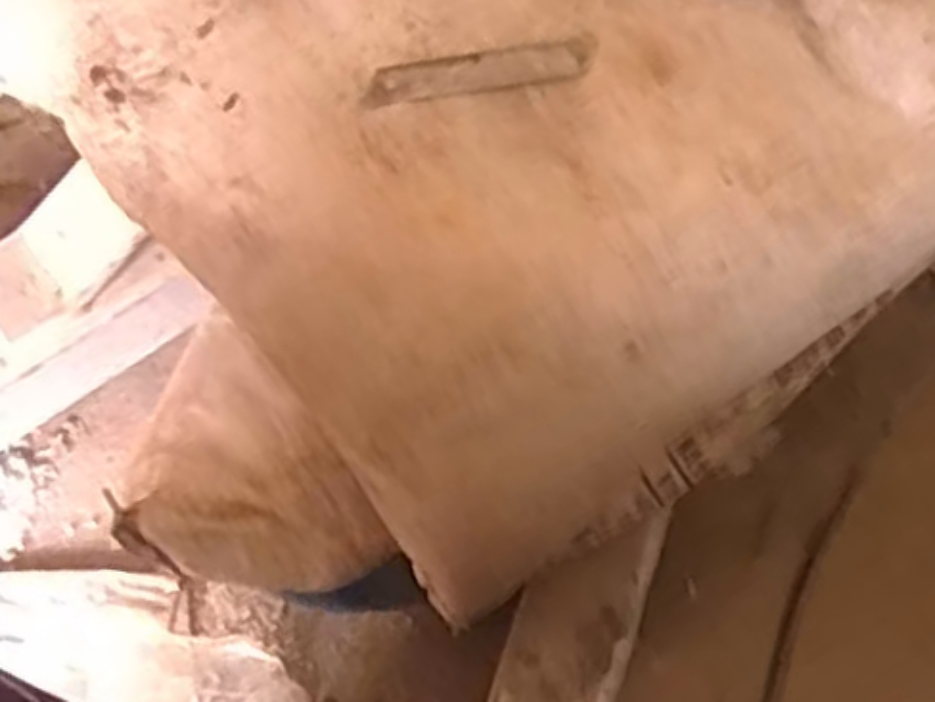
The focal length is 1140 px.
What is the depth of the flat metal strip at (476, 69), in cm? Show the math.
Endpoints: (363, 91), (593, 57)
True size ~ 9.7 cm
Size in pixels = sqrt((593 - 363)**2 + (91 - 57)**2) = 232 px
Depth = focal length * true size / size in pixels = 1140 * 9.7 / 232 = 47.7 cm
